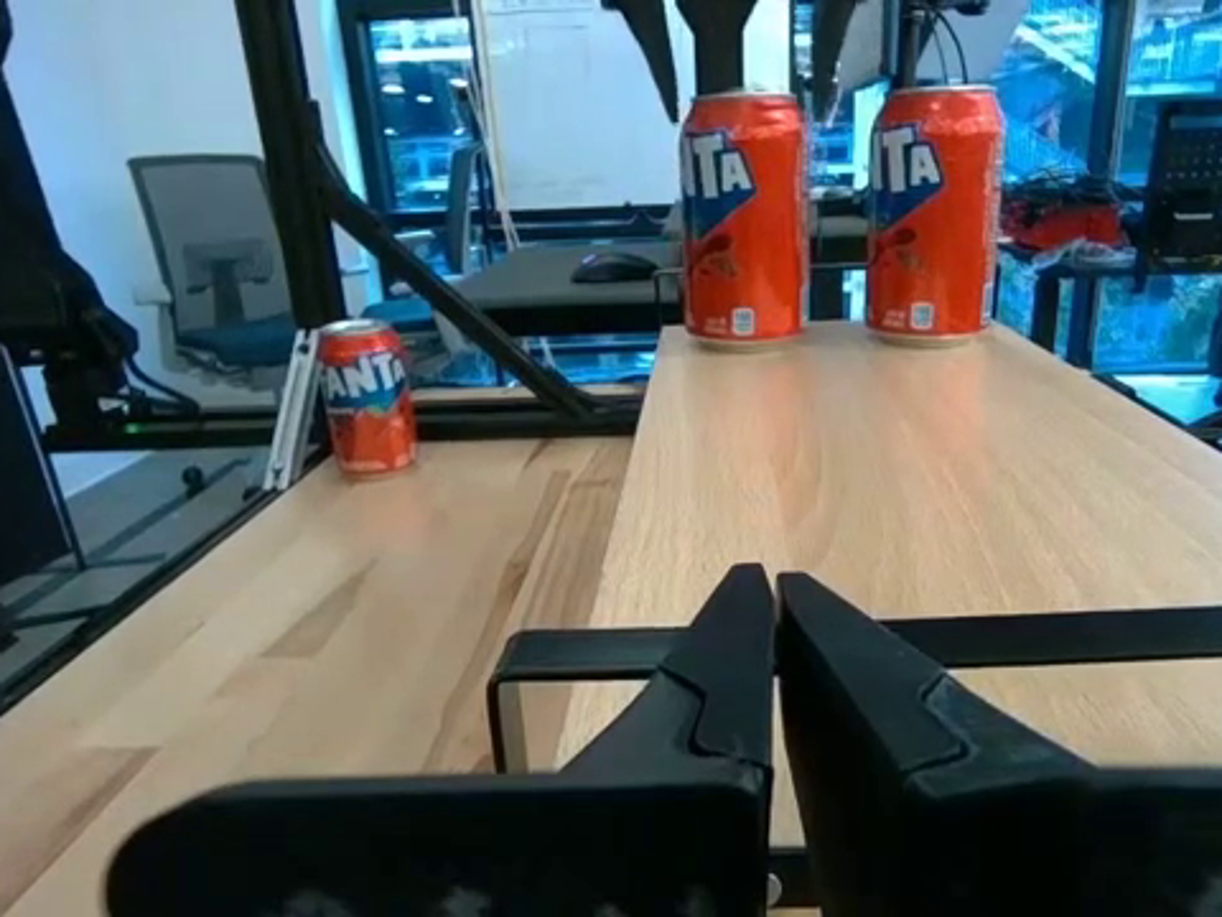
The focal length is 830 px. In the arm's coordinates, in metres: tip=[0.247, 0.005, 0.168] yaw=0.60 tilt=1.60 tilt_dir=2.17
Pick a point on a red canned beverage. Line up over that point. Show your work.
Red canned beverage: at (742, 149)
Going straight down, the gripper lands at: (786, 842)
Error right in the image ~ 0.006 m, ignoring height (the point only appears left of the landing spot because of the viewpoint)
Error up in the image ~ 0.320 m
Image right, in the arm's axes = (cos(yaw), sin(yaw)) = (cos(0.60), sin(0.60)) = (0.825, 0.565)
Image up, in the arm's axes = (-sin(yaw), cos(yaw)) = (-0.565, 0.825)
Move = error right * image right + error up * image up = 0.006 * (0.825, 0.565) + 0.320 * (-0.565, 0.825) = (-0.176, 0.267) m
Goal = tip + move = (0.247, 0.005) + (-0.176, 0.267) = (0.071, 0.272) m
Distance to move = sqrt((-0.176)**2 + 0.267**2) = 0.320 m
Lined up already (within 0.02 m)? 0.320 >= 0.02, so no
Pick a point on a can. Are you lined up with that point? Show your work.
Can: at (940, 131)
Going straight down, the gripper lands at: (786, 842)
Error right in the image ~ 0.099 m
Error up in the image ~ 0.314 m
Image right, in the arm's axes = (cos(yaw), sin(yaw)) = (cos(0.60), sin(0.60)) = (0.825, 0.565)
Image up, in the arm's axes = (-sin(yaw), cos(yaw)) = (-0.565, 0.825)
Move = error right * image right + error up * image up = 0.099 * (0.825, 0.565) + 0.314 * (-0.565, 0.825) = (-0.096, 0.315) m
Goal = tip + move = (0.247, 0.005) + (-0.096, 0.315) = (0.151, 0.320) m
Distance to move = sqrt((-0.096)**2 + 0.315**2) = 0.329 m
Lined up (within 0.02 m)? 0.329 >= 0.02, so no
